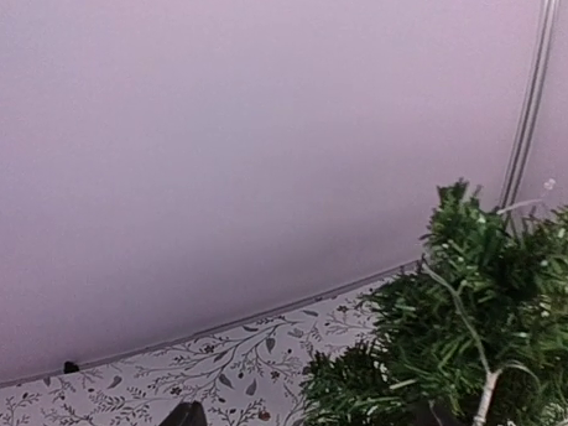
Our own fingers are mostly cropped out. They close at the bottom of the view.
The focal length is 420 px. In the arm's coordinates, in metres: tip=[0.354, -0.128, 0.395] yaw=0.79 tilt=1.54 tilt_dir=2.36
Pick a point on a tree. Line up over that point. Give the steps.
Tree: at (486, 341)
Spot straight below the gripper: below the image
Offset right in the image ≈ 0.092 m
Offset up in the image ≈ 0.081 m
Image right, in the arm's axes = (cos(yaw), sin(yaw)) = (cos(0.79), sin(0.79)) = (0.704, 0.710)
Image up, in the arm's axes = (-sin(yaw), cos(yaw)) = (-0.710, 0.704)
Move = offset right × image right + offset up × image up = 0.092 × (0.704, 0.710) + 0.081 × (-0.710, 0.704) = (0.007, 0.122) m
New position = tip + move = (0.354, -0.128) + (0.007, 0.122) = (0.361, -0.006) m
Distance to move = √(0.007² + 0.122²) = 0.122 m
Lined up before the move (within 0.02 m)? 0.122 ≥ 0.02, so no
